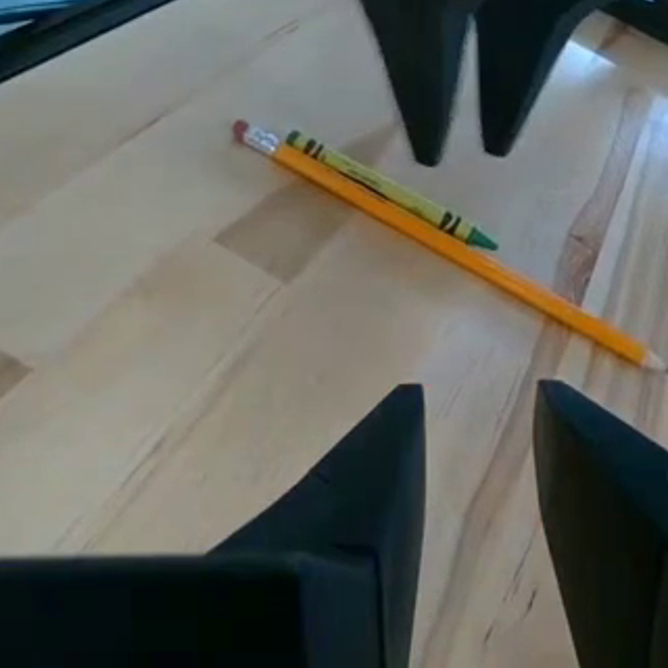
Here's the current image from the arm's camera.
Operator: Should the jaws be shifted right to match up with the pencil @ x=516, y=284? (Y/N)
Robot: Y
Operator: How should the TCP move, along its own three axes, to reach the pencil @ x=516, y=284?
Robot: right 2.8 cm / down 3.0 cm / forward 14.4 cm
